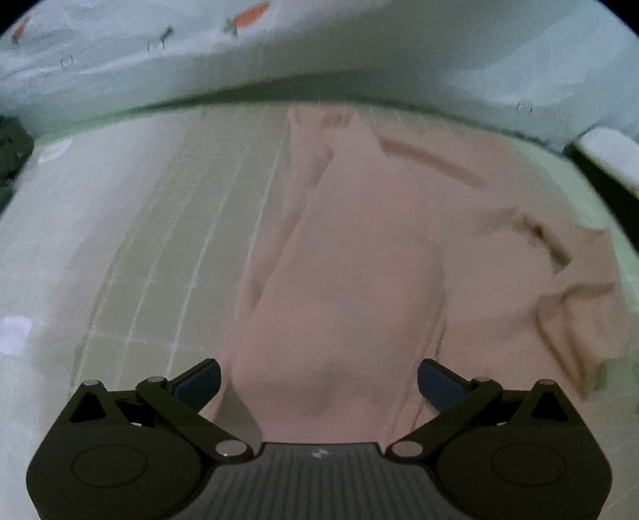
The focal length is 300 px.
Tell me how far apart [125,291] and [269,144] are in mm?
217

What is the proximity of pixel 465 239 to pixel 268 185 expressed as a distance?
17.8 centimetres

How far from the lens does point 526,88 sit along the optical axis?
307mm

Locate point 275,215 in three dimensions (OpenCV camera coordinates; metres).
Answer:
(-0.035, -0.055, 0.233)

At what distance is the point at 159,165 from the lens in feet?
0.93

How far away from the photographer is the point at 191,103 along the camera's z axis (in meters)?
0.38

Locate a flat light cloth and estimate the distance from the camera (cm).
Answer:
(171, 240), 21.6 cm

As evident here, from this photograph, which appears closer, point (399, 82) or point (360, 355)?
point (360, 355)

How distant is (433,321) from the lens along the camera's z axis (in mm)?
177

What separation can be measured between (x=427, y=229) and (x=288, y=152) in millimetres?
169

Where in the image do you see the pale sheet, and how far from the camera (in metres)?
[319, 52], 0.314 metres

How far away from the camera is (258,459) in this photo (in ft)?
0.18

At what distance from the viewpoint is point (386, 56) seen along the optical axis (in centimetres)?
31.7

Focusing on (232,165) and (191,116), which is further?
(191,116)

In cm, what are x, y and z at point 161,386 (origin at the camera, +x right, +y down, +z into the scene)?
(-5.3, 3.5, 8.6)

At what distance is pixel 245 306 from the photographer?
0.600 feet

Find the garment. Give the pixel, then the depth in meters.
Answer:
(359, 260), 0.200 meters

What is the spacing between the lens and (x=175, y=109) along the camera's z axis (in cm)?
37.8

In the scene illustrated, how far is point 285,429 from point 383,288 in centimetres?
10.5

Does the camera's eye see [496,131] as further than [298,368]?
Yes
